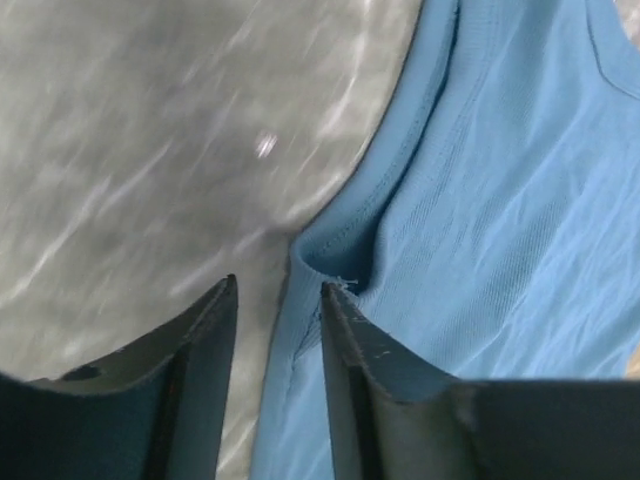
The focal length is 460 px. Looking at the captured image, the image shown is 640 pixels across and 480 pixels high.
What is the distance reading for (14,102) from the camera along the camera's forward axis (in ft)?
0.40

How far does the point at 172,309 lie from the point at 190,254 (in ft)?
0.08

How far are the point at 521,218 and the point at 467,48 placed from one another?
10.8cm

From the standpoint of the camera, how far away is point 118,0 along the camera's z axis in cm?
12.3

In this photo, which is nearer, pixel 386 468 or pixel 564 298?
pixel 386 468

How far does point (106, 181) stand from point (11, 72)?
0.129ft

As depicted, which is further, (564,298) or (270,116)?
(564,298)

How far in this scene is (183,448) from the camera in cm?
8.5

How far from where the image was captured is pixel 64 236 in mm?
144

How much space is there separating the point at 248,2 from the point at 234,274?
97 mm

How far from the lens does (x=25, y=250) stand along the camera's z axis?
0.14 meters

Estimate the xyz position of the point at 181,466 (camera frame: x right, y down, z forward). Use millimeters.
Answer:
(-26, 42, 83)

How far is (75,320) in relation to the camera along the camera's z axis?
0.522 ft

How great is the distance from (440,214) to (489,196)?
29 mm

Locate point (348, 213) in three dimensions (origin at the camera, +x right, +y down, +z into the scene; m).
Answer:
(0.012, -0.011, 0.194)

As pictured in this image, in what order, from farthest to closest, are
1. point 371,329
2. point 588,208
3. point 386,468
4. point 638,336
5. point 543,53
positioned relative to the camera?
1. point 638,336
2. point 588,208
3. point 543,53
4. point 371,329
5. point 386,468

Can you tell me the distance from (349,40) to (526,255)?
17.3 cm

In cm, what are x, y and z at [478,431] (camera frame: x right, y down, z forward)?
(1.1, 1.4, 3.4)

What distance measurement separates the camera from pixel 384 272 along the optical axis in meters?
0.22

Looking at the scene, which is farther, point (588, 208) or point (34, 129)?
point (588, 208)

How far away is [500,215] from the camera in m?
0.24

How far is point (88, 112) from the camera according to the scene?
0.13 metres

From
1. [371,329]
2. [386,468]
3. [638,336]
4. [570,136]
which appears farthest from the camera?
[638,336]
